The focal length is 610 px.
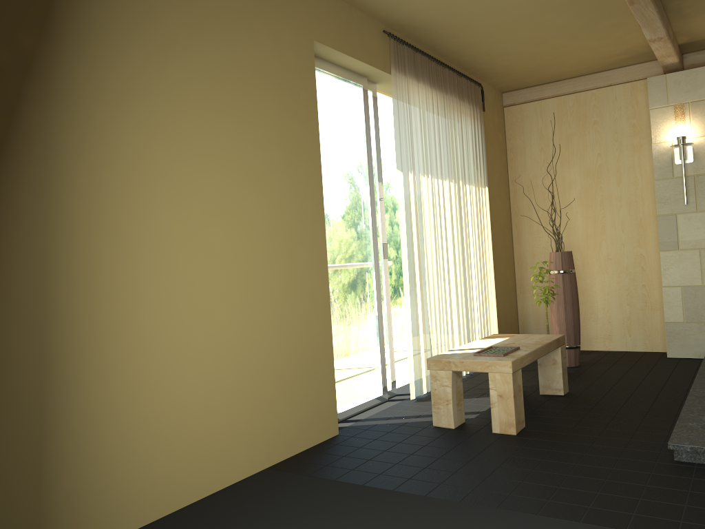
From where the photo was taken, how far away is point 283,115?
10.9ft

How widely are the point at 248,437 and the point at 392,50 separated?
281 centimetres

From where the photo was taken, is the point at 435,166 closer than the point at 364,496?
No

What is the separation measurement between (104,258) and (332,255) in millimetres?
1765

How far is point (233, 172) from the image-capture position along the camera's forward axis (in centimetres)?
296

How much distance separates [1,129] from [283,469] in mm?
1939

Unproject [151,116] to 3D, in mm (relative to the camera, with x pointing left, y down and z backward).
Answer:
(850, -584, -2576)

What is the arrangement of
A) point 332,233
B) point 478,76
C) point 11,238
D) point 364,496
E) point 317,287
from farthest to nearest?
point 478,76 → point 332,233 → point 317,287 → point 364,496 → point 11,238

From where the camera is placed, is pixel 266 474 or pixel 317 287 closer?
pixel 266 474

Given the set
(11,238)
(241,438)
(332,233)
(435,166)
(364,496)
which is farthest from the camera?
(435,166)

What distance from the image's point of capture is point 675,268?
17.1 ft

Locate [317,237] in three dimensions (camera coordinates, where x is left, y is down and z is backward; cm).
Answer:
(20, -10, -350)

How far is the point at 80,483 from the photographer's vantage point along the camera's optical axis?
2.21 m

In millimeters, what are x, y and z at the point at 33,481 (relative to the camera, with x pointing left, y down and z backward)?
(1083, 769, -2072)

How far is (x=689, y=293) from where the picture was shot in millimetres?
5153

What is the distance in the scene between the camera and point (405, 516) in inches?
92.6

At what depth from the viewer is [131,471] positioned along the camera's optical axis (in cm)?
239

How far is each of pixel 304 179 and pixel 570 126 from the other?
359 cm

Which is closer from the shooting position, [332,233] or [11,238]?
[11,238]

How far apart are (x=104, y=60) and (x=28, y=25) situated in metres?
0.30

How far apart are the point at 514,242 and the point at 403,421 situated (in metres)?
3.11

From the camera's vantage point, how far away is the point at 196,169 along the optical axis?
109 inches

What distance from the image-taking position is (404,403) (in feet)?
13.9
